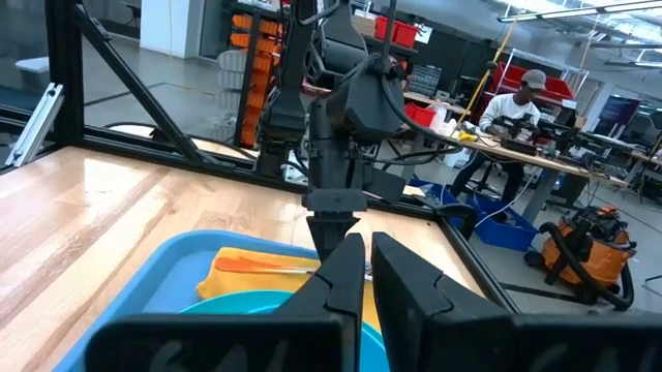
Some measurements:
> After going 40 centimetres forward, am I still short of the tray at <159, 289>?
No
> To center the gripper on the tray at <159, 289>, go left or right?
Left
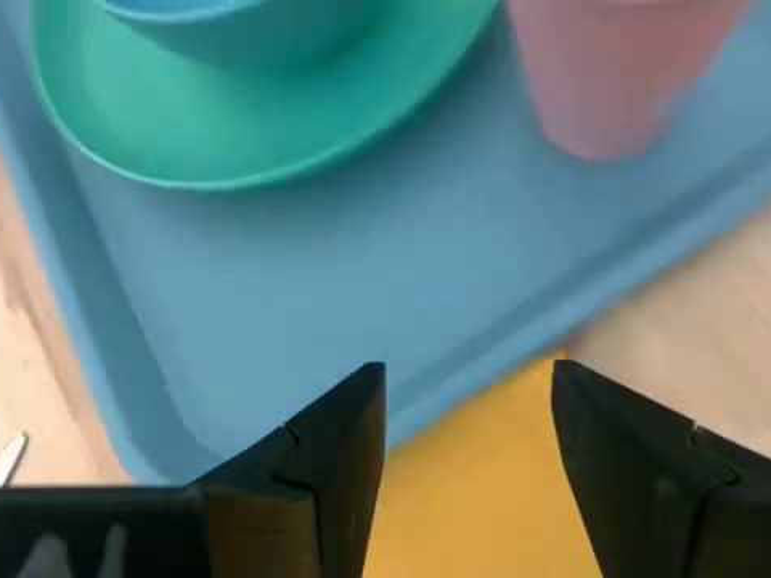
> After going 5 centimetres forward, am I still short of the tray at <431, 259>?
Yes
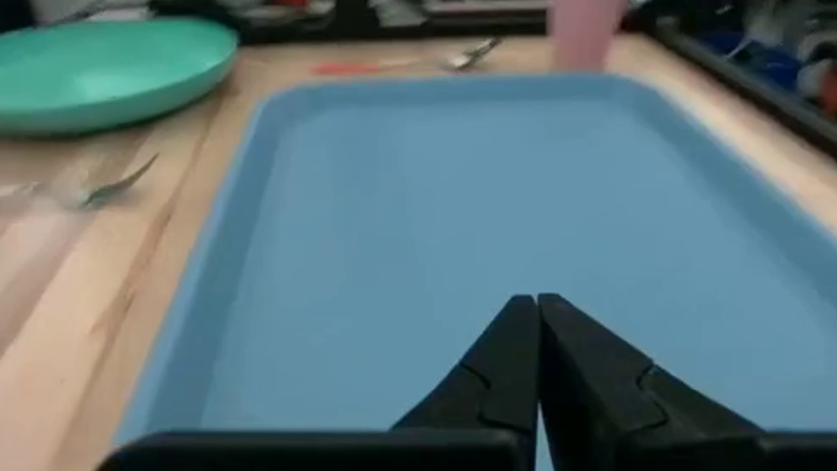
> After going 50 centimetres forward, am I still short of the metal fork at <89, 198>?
No
